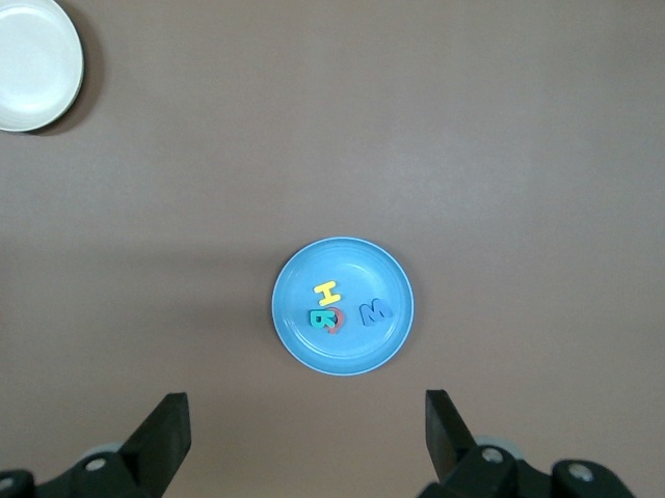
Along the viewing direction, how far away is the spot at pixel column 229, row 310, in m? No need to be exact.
0.59 meters

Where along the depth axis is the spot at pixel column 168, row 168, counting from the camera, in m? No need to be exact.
0.58 meters

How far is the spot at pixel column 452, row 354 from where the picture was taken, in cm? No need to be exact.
58 centimeters

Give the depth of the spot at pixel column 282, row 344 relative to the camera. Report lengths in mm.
593 millimeters

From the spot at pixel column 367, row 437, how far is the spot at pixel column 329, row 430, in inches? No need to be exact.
2 inches

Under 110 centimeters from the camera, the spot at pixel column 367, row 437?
yes

